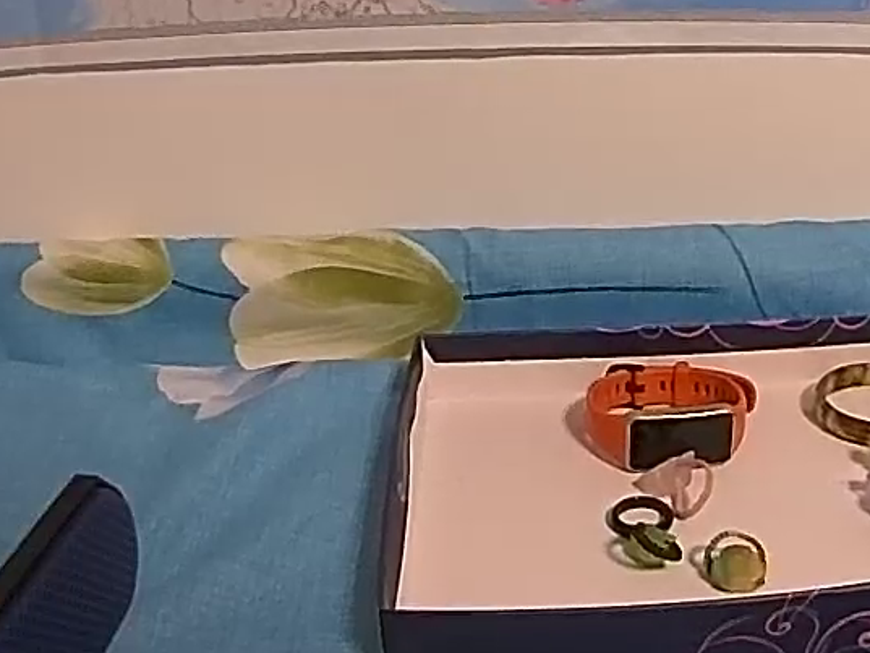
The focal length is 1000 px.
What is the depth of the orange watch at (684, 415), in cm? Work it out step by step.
True size: about 6.2 cm
Opposite edges: (587, 419), (746, 414)
Size in the image = sqrt((746 - 587)^2 + (419 - 414)^2) = 159 px
Distance = focal length * true size / size in the image = 1000 * 6.2 / 159 = 39.0 cm
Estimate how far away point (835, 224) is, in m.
0.525
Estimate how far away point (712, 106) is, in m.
0.512
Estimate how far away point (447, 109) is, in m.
0.509
